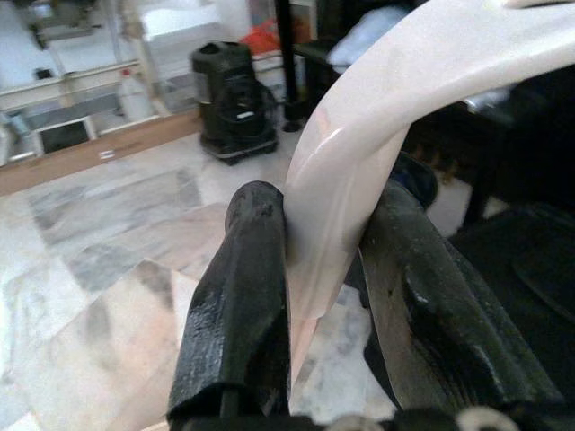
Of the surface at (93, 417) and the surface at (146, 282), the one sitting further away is the surface at (146, 282).
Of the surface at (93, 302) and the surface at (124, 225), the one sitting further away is the surface at (124, 225).
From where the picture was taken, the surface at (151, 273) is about 106.4 cm away.
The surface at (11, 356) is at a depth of 90.0 cm.
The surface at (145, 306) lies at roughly 97.3 cm from the camera.
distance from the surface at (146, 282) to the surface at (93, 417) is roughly 35.5 cm
